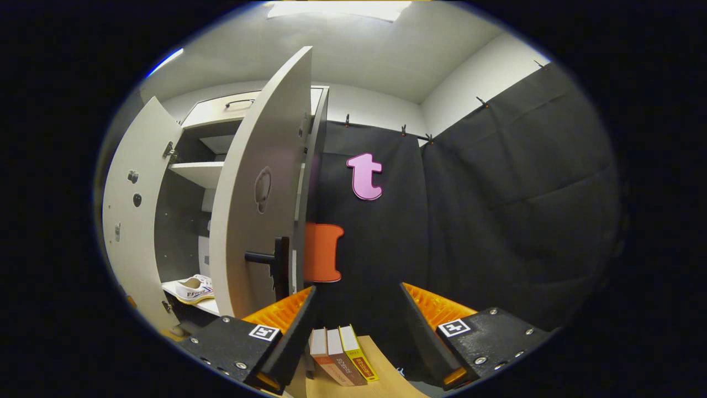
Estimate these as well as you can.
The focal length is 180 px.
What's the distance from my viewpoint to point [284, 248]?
12.8 cm
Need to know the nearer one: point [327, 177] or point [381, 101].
point [327, 177]
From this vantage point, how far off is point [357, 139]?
97.6 cm
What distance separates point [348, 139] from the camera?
96.5 cm
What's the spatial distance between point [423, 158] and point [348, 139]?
49.0 cm
